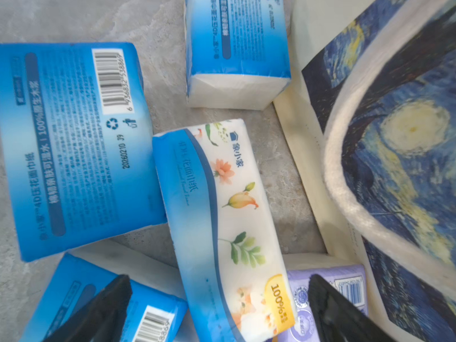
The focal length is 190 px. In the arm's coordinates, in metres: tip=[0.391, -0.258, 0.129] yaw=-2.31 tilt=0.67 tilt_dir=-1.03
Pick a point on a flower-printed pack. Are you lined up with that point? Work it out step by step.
Flower-printed pack: pixel (222, 230)
Going straight down, the gripper lands at: (212, 268)
Error right in the picture ≈ 0.006 m
Error up in the picture ≈ 0.022 m
Picture right, in the arm's axes = (cos(yaw), sin(yaw)) = (cos(-2.31), sin(-2.31)) = (-0.674, -0.739)
Picture up, in the arm's axes = (-sin(yaw), cos(yaw)) = (0.739, -0.674)
Move = error right × picture right + error up × picture up = 0.006 × (-0.674, -0.739) + 0.022 × (0.739, -0.674) = (0.012, -0.019) m
Goal = tip + move = (0.391, -0.258) + (0.012, -0.019) = (0.403, -0.277) m
Distance to move = √(0.012² + (-0.019)²) = 0.022 m
Lined up (within 0.02 m)? 0.022 ≥ 0.02, so no
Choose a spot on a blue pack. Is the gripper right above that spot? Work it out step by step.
Blue pack: pixel (79, 279)
Going straight down, the gripper lands at: (212, 268)
Error right in the picture ≈ -0.080 m
Error up in the picture ≈ -0.007 m
Picture right, in the arm's axes = (cos(yaw), sin(yaw)) = (cos(-2.31), sin(-2.31)) = (-0.674, -0.739)
Picture up, in the arm's axes = (-sin(yaw), cos(yaw)) = (0.739, -0.674)
Move = error right × picture right + error up × picture up = -0.080 × (-0.674, -0.739) + (-0.007) × (0.739, -0.674) = (0.049, 0.064) m
Goal = tip + move = (0.391, -0.258) + (0.049, 0.064) = (0.440, -0.194) m
Distance to move = √(0.049² + 0.064²) = 0.081 m
Lined up (within 0.02 m)? 0.081 ≥ 0.02, so no
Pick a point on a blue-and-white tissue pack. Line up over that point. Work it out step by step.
Blue-and-white tissue pack: pixel (77, 131)
Going straight down, the gripper lands at: (212, 268)
Error right in the picture ≈ -0.086 m
Error up in the picture ≈ 0.080 m
Picture right, in the arm's axes = (cos(yaw), sin(yaw)) = (cos(-2.31), sin(-2.31)) = (-0.674, -0.739)
Picture up, in the arm's axes = (-sin(yaw), cos(yaw)) = (0.739, -0.674)
Move = error right × picture right + error up × picture up = -0.086 × (-0.674, -0.739) + 0.080 × (0.739, -0.674) = (0.117, 0.010) m
Goal = tip + move = (0.391, -0.258) + (0.117, 0.010) = (0.508, -0.248) m
Distance to move = √(0.117² + 0.010²) = 0.117 m
Lined up to begin with (within 0.02 m)? 0.117 ≥ 0.02, so no
